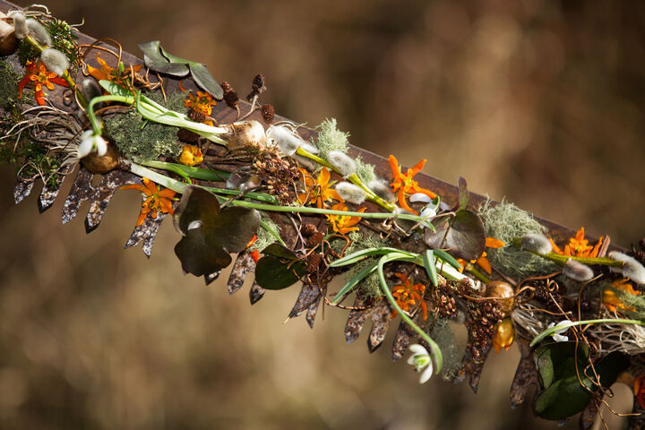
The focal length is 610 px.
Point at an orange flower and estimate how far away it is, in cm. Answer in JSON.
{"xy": [407, 183], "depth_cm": 34.5}
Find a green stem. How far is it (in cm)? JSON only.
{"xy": [405, 315], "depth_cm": 30.0}
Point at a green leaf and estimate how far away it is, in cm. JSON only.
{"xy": [210, 231], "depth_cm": 29.8}
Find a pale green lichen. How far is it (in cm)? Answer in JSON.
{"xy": [146, 132], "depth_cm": 30.9}
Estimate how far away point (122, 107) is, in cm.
31.1
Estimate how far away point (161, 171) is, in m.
0.320
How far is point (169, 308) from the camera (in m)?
0.453
